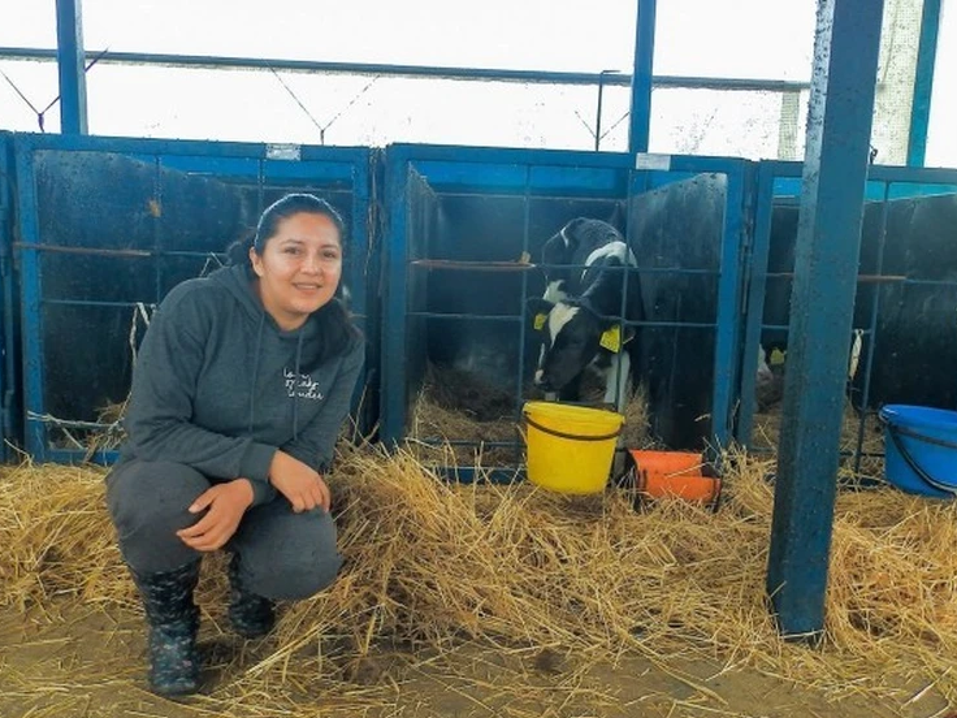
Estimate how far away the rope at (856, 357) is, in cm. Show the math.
Edges: (859, 328), (851, 380)
Physical span ≈ 27.8 cm
Span in pixels = sqrt((859 - 851)^2 + (380 - 328)^2) = 53 px
Focal length ≈ 860 px
Distance from the camera = focal length * physical span / span in pixels = 860 * 27.8 / 53 = 451.1 cm
